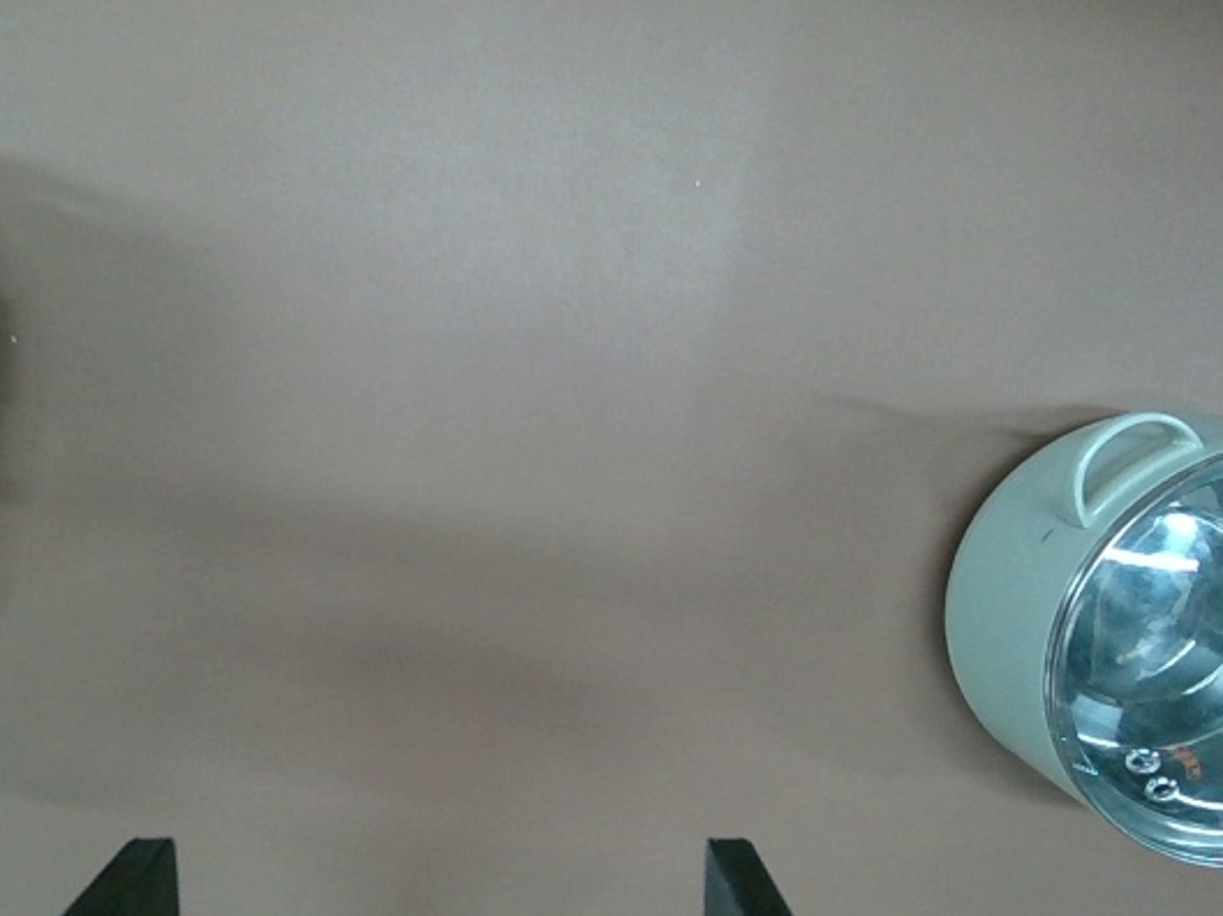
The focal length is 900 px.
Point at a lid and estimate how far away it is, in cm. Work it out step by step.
Location: (1143, 646)
Opposite edges: (1139, 500), (1139, 840)
Size in pixels = 840 - 500 = 340 px
Physical size ~ 18.6 cm
Depth = focal length * physical size / size in pixels = 900 * 18.6 / 340 = 49.2 cm
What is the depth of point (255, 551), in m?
0.594
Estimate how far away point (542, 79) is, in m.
0.536
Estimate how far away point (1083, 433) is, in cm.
53.4
